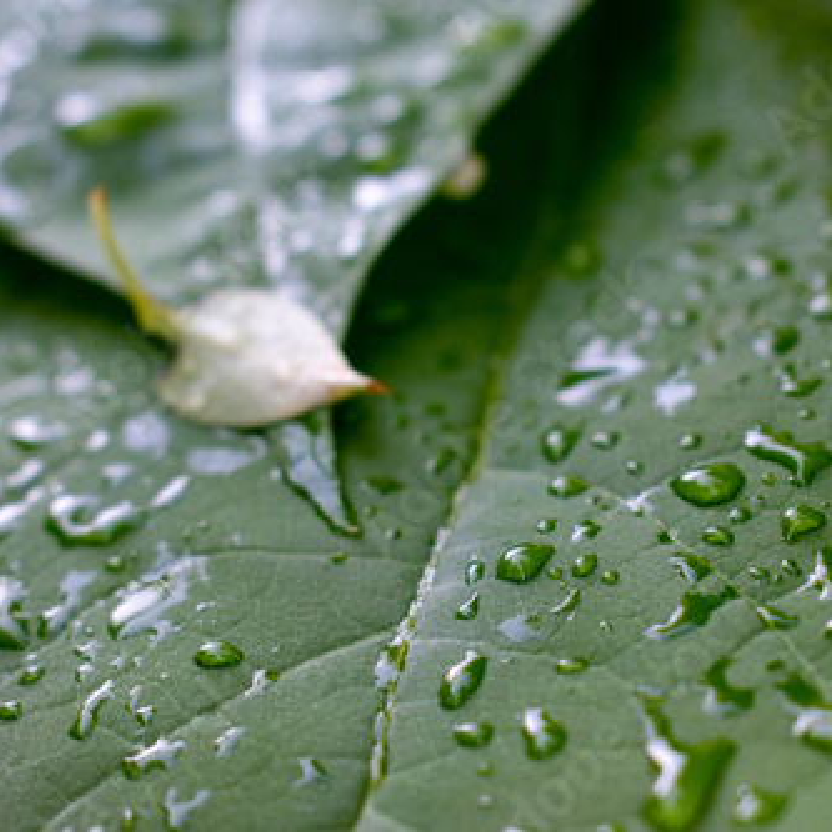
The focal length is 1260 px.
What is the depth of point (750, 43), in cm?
10.9
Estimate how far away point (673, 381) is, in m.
0.086
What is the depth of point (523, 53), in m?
0.099
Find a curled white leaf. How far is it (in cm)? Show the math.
Location: (241, 351)
Edges: (91, 211), (383, 391)
Size in the image = √((383 − 91)² + (391 − 211)²) = 343 px
Physical size ≈ 2.4 cm
Depth = focal length × physical size / size in the image = 1260 × 2.4 / 343 = 8.8 cm
